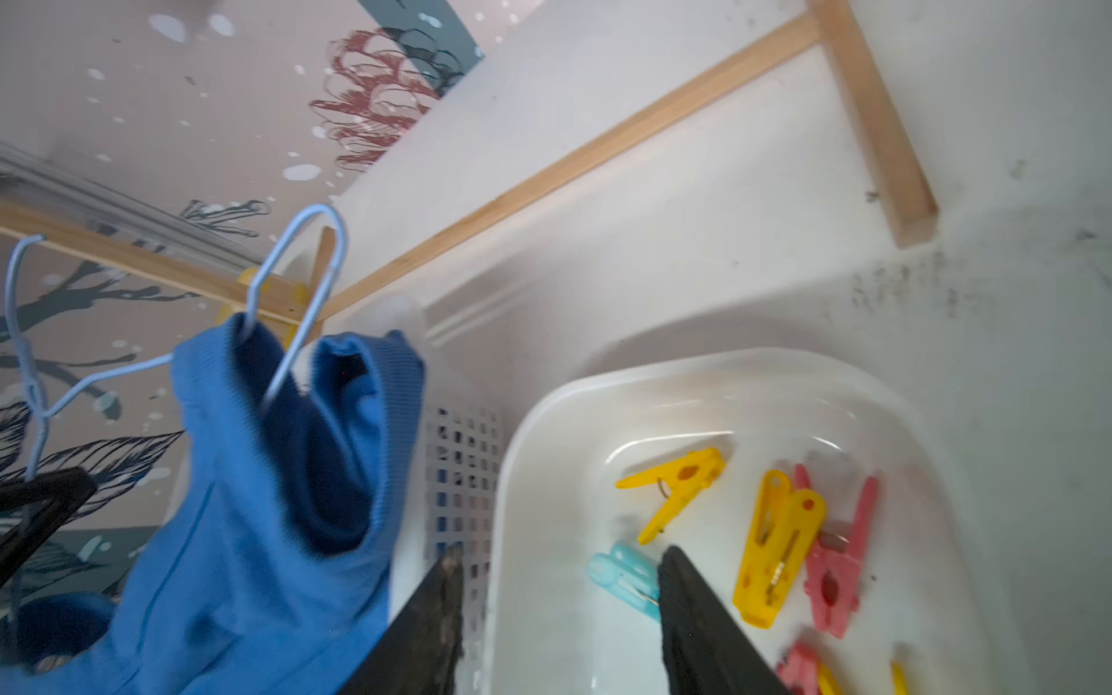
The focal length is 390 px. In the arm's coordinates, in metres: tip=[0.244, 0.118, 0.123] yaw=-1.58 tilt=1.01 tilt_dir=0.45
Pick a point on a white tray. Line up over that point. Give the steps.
White tray: pixel (716, 397)
Where the gripper would land: (701, 545)
Offset right in the image ≈ 0.025 m
Offset up in the image ≈ 0.053 m
Image right, in the arm's axes = (cos(yaw), sin(yaw)) = (cos(-1.58), sin(-1.58)) = (-0.009, -1.000)
Image up, in the arm's axes = (-sin(yaw), cos(yaw)) = (1.000, -0.009)
Move = offset right × image right + offset up × image up = 0.025 × (-0.009, -1.000) + 0.053 × (1.000, -0.009) = (0.053, -0.025) m
Target = tip + move = (0.244, 0.118) + (0.053, -0.025) = (0.297, 0.093) m
Distance to move = √(0.053² + (-0.025)²) = 0.059 m
Lined up before the move (within 0.02 m)? 0.059 ≥ 0.02, so no
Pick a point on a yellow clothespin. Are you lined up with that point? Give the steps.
Yellow clothespin: pixel (789, 515)
Where the gripper would land: (701, 545)
Offset right in the image ≈ 0.040 m
Offset up in the image ≈ 0.011 m
Image right, in the arm's axes = (cos(yaw), sin(yaw)) = (cos(-1.58), sin(-1.58)) = (-0.009, -1.000)
Image up, in the arm's axes = (-sin(yaw), cos(yaw)) = (1.000, -0.009)
Move = offset right × image right + offset up × image up = 0.040 × (-0.009, -1.000) + 0.011 × (1.000, -0.009) = (0.011, -0.040) m
Target = tip + move = (0.244, 0.118) + (0.011, -0.040) = (0.255, 0.078) m
Distance to move = √(0.011² + (-0.040)²) = 0.041 m
Lined up (within 0.02 m)? 0.041 ≥ 0.02, so no
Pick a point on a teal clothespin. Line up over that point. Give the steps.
Teal clothespin: pixel (623, 570)
Where the gripper would land: (701, 545)
Offset right in the image ≈ -0.031 m
Offset up in the image ≈ -0.010 m
Image right, in the arm's axes = (cos(yaw), sin(yaw)) = (cos(-1.58), sin(-1.58)) = (-0.009, -1.000)
Image up, in the arm's axes = (-sin(yaw), cos(yaw)) = (1.000, -0.009)
Move = offset right × image right + offset up × image up = -0.031 × (-0.009, -1.000) + (-0.010) × (1.000, -0.009) = (-0.010, 0.031) m
Target = tip + move = (0.244, 0.118) + (-0.010, 0.031) = (0.234, 0.149) m
Distance to move = √((-0.010)² + 0.031²) = 0.033 m
Lined up before the move (within 0.02 m)? 0.033 ≥ 0.02, so no
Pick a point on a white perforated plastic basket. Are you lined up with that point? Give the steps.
White perforated plastic basket: pixel (457, 452)
Where the gripper would land: (701, 545)
Offset right in the image ≈ -0.108 m
Offset up in the image ≈ 0.040 m
Image right, in the arm's axes = (cos(yaw), sin(yaw)) = (cos(-1.58), sin(-1.58)) = (-0.009, -1.000)
Image up, in the arm's axes = (-sin(yaw), cos(yaw)) = (1.000, -0.009)
Move = offset right × image right + offset up × image up = -0.108 × (-0.009, -1.000) + 0.040 × (1.000, -0.009) = (0.041, 0.108) m
Target = tip + move = (0.244, 0.118) + (0.041, 0.108) = (0.285, 0.226) m
Distance to move = √(0.041² + 0.108²) = 0.116 m
Lined up (within 0.02 m)? 0.116 ≥ 0.02, so no
